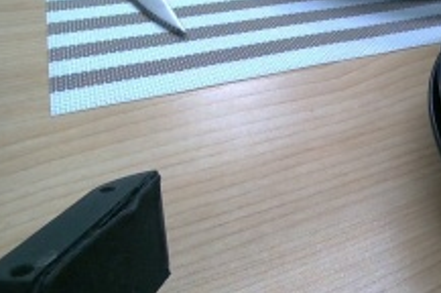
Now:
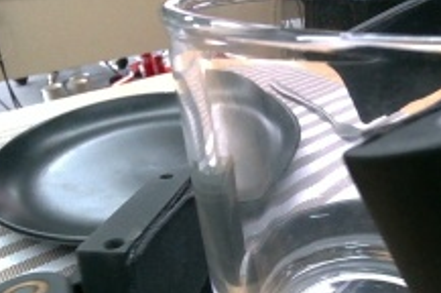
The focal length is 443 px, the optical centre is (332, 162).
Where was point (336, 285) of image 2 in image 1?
out of view
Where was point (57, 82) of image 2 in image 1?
out of view
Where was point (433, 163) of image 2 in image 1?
moved
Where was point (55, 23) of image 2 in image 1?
out of view
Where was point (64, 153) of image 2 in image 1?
out of view
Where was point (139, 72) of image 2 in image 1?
out of view
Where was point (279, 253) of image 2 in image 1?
out of view
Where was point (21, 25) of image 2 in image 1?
out of view
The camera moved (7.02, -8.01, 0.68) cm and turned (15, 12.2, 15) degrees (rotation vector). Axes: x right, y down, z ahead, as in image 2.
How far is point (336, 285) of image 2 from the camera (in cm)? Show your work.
Match in image 1: out of view, so can't triangulate
Depth by eye ≈ 6.5 cm
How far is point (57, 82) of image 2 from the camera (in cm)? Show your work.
Match in image 1: out of view, so can't triangulate
Depth by eye ≈ 205.8 cm
